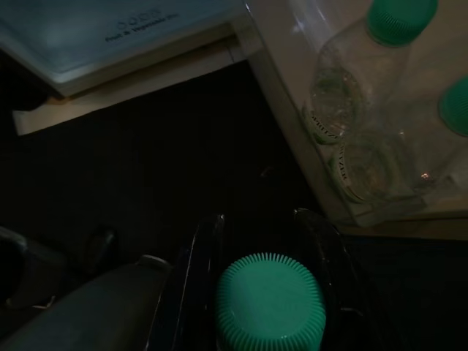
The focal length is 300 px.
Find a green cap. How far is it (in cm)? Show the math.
Position in the image: (270, 301)
Opposite edges: (215, 301), (324, 301)
Apparent span = 324 - 215 = 109 px
Actual span ≈ 2.6 cm
Distance = focal length * actual span / apparent span = 300 * 2.6 / 109 = 7.2 cm
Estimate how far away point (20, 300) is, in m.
0.43
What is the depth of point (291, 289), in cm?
7.0
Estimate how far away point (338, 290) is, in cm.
6.8
